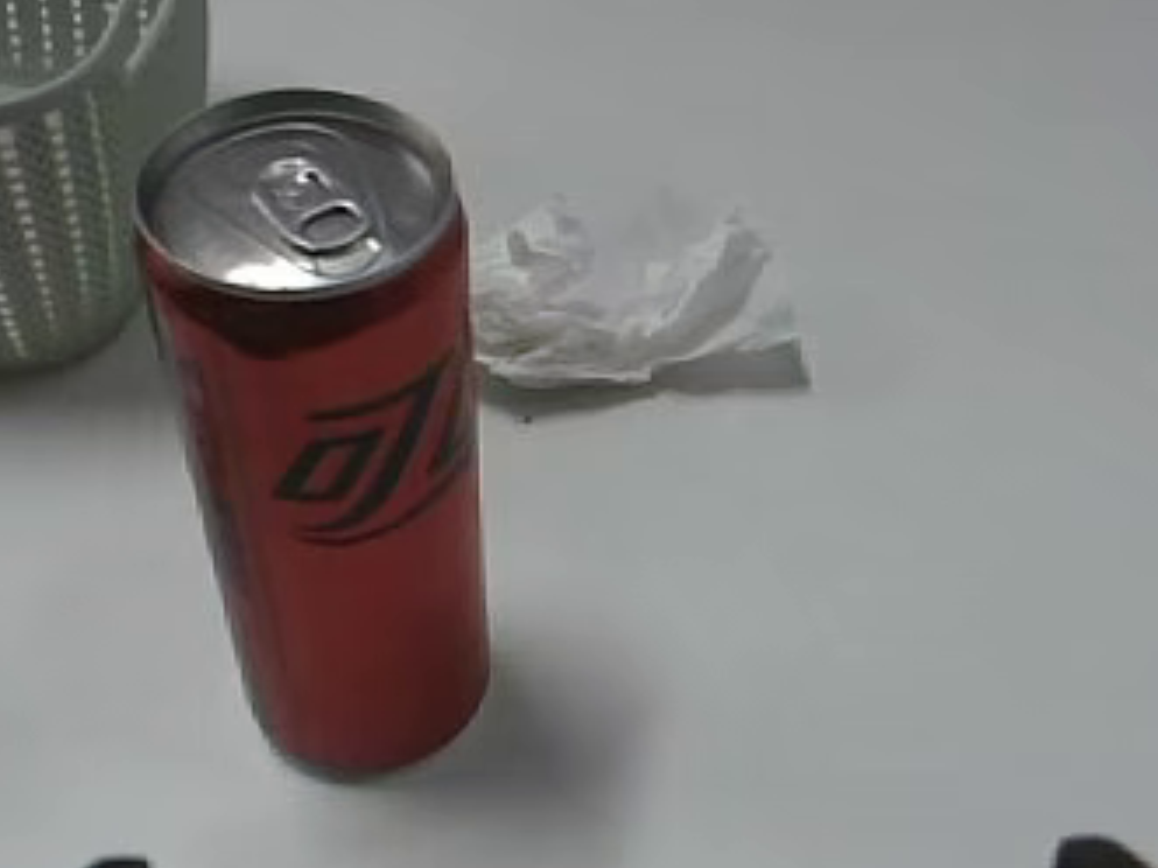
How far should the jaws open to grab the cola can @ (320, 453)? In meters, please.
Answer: 0.054
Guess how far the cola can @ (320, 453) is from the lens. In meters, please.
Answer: 0.300
